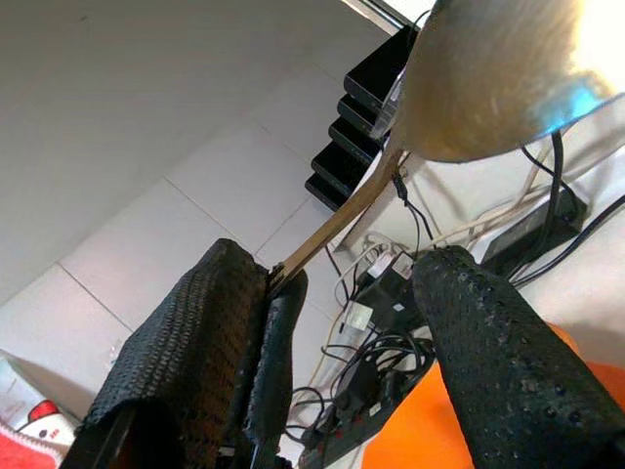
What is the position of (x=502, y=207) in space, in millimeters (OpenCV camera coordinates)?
(252, -30, 515)

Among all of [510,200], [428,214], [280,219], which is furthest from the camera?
[280,219]

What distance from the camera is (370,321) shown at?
2.290 ft

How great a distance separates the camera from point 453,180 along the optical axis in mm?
556

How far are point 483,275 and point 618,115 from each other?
1.344 ft

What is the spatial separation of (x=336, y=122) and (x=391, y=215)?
19.6 cm

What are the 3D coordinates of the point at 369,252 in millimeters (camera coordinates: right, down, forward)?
(118, 45, 800)

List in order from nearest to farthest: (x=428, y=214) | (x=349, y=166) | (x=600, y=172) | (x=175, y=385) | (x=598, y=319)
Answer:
1. (x=175, y=385)
2. (x=598, y=319)
3. (x=600, y=172)
4. (x=428, y=214)
5. (x=349, y=166)

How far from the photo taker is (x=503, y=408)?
0.205 feet

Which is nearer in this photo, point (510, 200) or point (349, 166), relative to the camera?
point (510, 200)

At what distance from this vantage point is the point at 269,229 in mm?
913

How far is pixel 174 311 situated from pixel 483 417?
0.184 ft

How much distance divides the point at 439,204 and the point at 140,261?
25.45 inches

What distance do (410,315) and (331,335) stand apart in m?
0.213

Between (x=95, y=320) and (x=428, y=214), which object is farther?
(x=95, y=320)

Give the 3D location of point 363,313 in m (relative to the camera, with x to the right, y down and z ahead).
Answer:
(0.093, 0.148, 0.699)

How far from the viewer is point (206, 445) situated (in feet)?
0.200

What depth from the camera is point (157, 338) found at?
6.0cm

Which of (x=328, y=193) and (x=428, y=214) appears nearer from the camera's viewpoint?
(x=428, y=214)

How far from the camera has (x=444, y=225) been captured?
632mm

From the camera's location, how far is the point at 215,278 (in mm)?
74

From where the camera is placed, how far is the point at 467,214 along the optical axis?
0.585m

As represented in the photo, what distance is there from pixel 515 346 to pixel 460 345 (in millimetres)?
16
